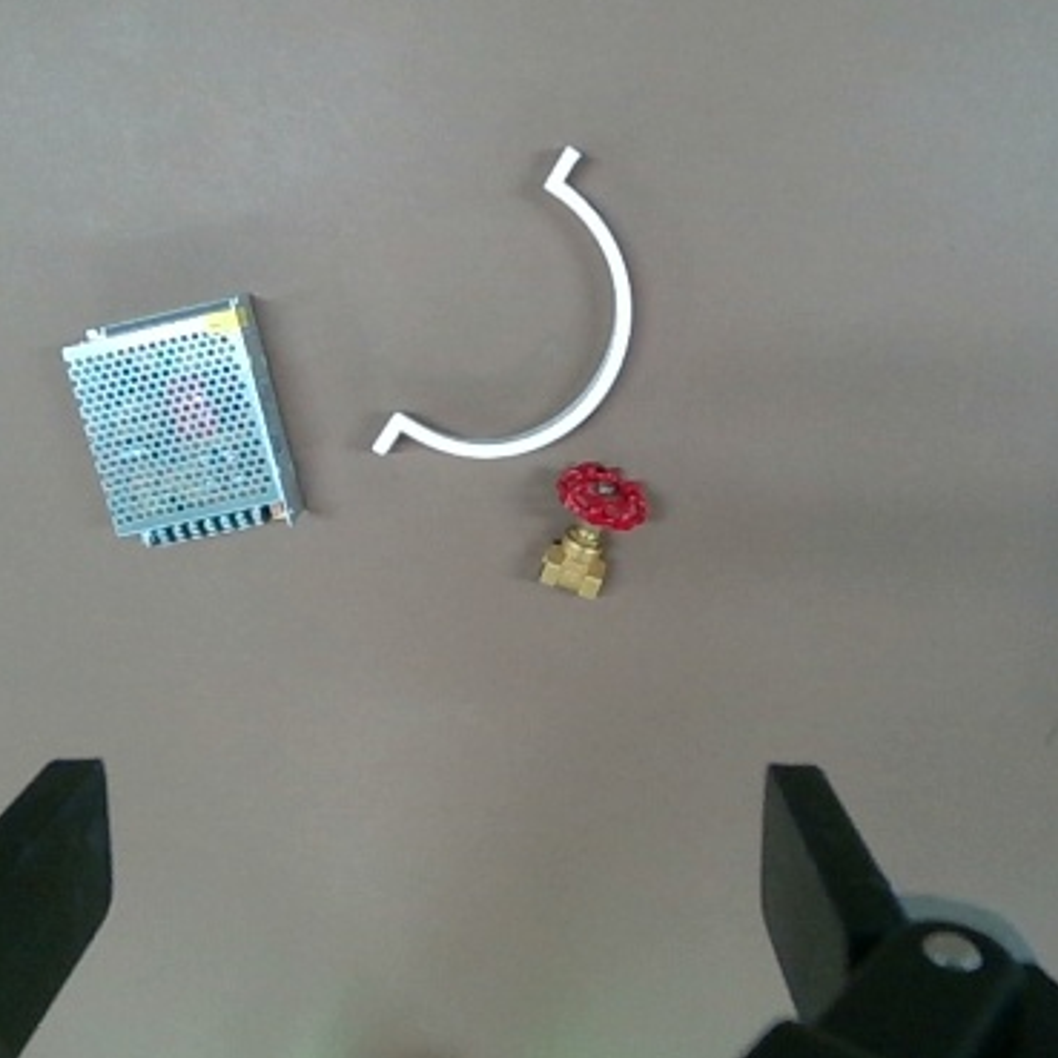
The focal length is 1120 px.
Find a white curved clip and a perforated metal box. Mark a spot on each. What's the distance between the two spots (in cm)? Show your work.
White curved clip: at (563, 422), depth: about 61.2 cm
Perforated metal box: at (173, 391), depth: about 60.3 cm
Difference across the image: about 21.3 cm
Depth difference = 61.2 - 60.3 = 0.9 cm
Straight-line distance = sqrt(difference across the image^2 + depth difference^2) = sqrt(21.3^2 + 0.9^2) = 21.3 cm
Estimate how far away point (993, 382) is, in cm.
62.5
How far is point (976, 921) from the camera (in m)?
0.680
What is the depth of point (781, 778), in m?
0.145
